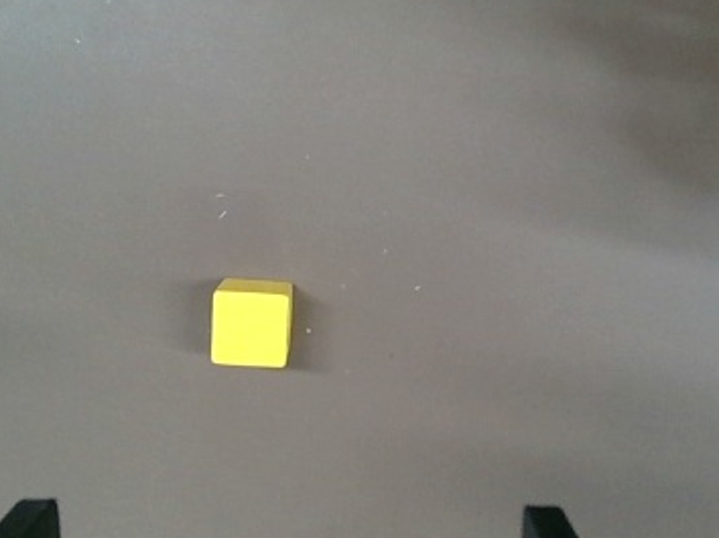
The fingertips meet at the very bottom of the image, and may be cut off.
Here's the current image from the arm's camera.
Q1. Ignoring left-right and up-down, how far ahead of the fingers along the gripper's pointing direction is the block @ (250, 325)? (Unit: inches)
A1. 13.7

Q2. Does the block @ (250, 325) sit on the left-hand side of the gripper in this picture? True or false?
A2. True

